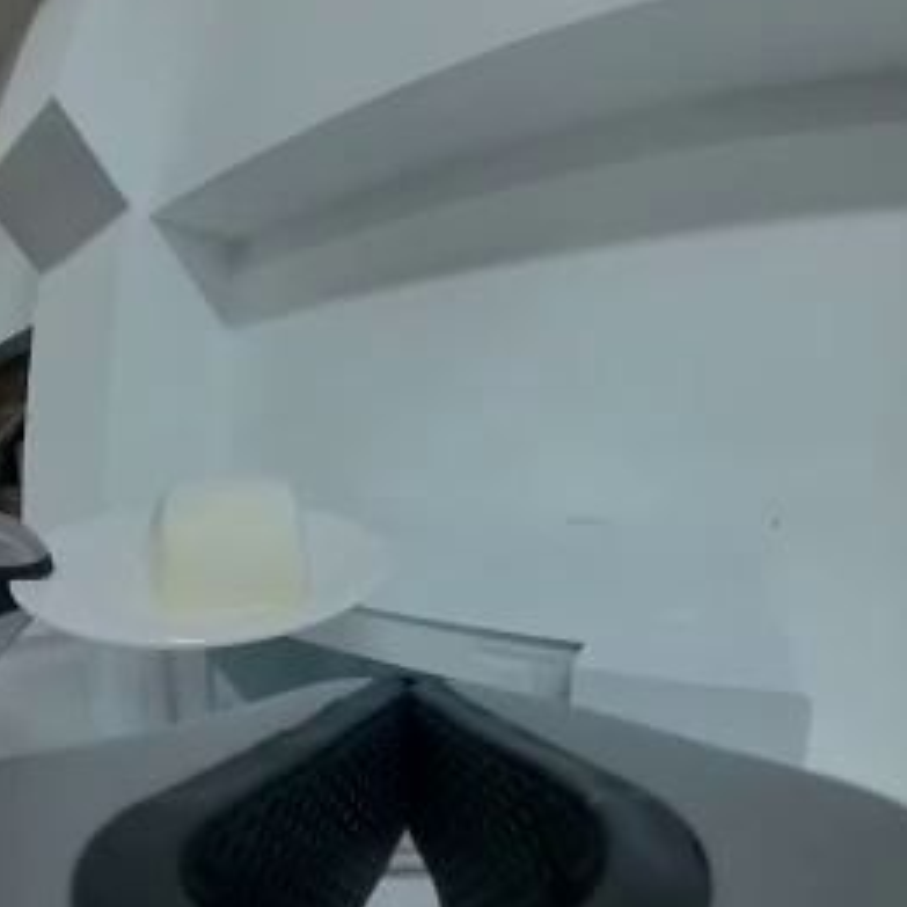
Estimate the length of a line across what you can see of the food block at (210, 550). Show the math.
Actual size ~ 6.0 cm
Edge pixels: (151, 550), (304, 550)
Size in the image = 304 - 151 = 153 px
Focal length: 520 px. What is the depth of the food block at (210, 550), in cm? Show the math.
Distance = focal length * actual size / size in the image = 520 * 6.0 / 153 = 20.4 cm
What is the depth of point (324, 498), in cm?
69.2
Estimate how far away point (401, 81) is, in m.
0.484
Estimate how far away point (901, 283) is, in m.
0.372
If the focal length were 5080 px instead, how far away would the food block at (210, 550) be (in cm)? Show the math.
Distance = focal length * actual size / size in the image = 5080 * 6.0 / 153 = 199.2 cm
